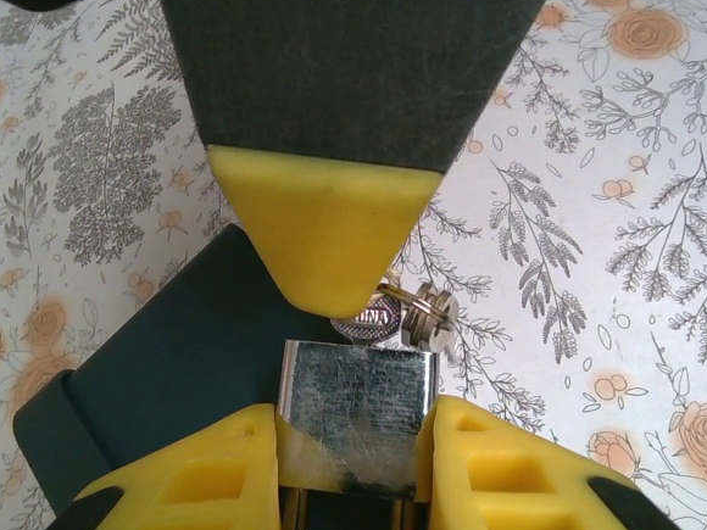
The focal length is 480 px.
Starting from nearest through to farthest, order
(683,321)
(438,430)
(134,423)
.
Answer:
1. (438,430)
2. (134,423)
3. (683,321)

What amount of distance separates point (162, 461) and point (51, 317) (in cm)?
26.5

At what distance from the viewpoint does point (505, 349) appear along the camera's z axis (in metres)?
0.221

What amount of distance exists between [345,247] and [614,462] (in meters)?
0.180

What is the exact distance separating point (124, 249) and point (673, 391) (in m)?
0.299

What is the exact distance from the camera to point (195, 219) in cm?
29.0

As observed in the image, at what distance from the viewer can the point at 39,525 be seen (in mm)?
235

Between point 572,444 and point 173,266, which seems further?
point 173,266

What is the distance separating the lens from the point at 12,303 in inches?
11.64

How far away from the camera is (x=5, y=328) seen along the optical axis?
0.289 meters

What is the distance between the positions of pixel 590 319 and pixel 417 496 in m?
0.169

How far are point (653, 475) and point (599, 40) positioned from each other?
0.769 feet

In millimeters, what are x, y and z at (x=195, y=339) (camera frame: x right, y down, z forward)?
(-37, 18, 111)

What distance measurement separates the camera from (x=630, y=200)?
0.775ft

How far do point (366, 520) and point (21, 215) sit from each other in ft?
1.137

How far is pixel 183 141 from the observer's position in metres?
0.319

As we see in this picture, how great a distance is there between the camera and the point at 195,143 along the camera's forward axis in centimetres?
31.6

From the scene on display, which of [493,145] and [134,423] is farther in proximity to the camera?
[493,145]

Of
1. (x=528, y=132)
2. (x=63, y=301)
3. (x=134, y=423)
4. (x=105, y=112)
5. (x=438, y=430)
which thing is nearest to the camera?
(x=438, y=430)

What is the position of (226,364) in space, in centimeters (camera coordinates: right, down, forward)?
(-2.9, 2.3, 10.7)

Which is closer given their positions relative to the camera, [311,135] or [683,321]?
[311,135]

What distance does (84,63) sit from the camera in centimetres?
37.9

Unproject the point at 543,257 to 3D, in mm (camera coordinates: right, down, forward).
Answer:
(93, -4, 234)
